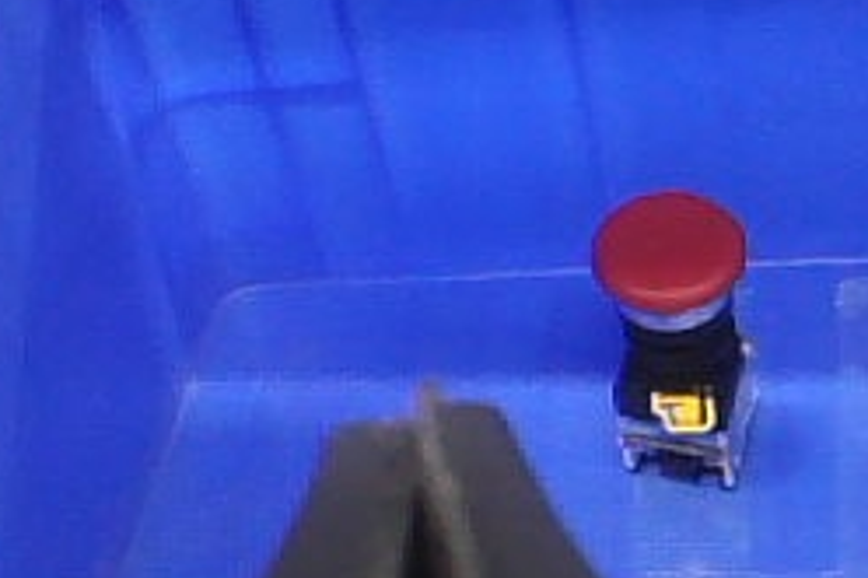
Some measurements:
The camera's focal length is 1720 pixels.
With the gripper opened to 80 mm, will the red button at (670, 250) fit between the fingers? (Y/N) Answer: Y
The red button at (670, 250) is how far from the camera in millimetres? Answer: Around 429 mm
